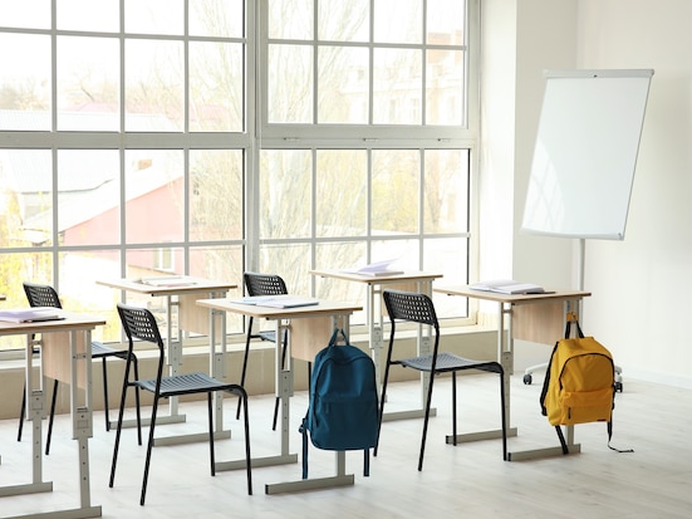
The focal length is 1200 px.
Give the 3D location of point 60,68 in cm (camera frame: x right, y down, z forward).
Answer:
(-167, -112, 702)

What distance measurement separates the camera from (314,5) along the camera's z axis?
7.83m

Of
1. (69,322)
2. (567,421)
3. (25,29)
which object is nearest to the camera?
(69,322)

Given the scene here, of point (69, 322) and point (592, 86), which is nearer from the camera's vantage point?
point (69, 322)

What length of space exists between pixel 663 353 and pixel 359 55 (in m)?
2.80

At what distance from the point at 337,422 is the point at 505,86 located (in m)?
3.93

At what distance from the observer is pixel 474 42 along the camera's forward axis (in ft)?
27.8

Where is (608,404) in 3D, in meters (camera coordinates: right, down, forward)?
(1.26, 0.69, 5.74)

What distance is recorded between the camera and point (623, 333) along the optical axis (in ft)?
26.7

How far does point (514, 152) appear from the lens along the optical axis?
8.21m

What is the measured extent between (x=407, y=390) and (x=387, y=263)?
116cm

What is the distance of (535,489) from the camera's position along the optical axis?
527 cm

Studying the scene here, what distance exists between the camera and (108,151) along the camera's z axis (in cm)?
717

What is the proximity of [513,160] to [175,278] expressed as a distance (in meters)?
2.82

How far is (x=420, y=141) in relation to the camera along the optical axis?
27.2ft

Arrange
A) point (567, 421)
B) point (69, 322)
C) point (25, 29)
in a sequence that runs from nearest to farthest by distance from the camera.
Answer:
point (69, 322)
point (567, 421)
point (25, 29)

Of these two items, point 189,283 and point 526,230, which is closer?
point 189,283

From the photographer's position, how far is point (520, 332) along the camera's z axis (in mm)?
6156

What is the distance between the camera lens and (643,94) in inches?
291

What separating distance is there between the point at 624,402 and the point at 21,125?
3918 millimetres

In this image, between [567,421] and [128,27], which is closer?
[567,421]

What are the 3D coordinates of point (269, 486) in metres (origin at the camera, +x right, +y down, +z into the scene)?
(-0.33, 0.97, 5.14)

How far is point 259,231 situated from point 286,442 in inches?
92.5
